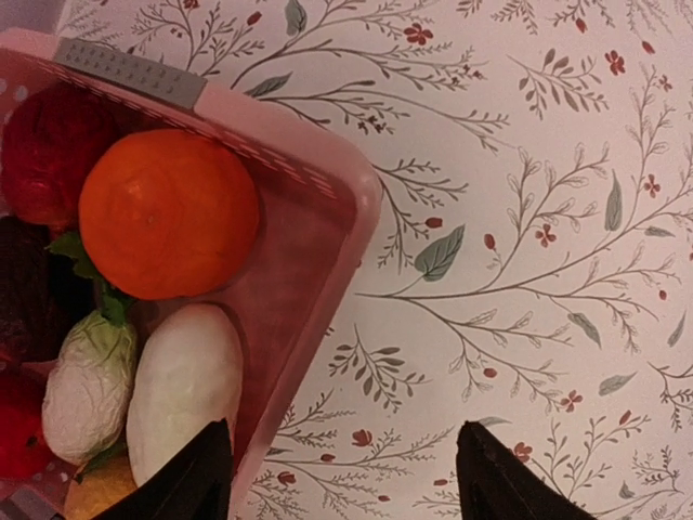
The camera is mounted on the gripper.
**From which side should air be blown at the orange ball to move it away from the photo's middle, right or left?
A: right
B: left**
A

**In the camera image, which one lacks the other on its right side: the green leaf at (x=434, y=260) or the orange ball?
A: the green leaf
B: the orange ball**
A

